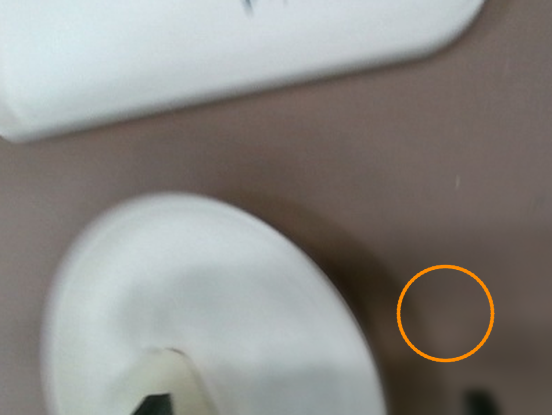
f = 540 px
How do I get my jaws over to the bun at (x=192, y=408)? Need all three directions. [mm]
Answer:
You'd move 67 millimetres left, 48 millimetres down and 92 millimetres forward.
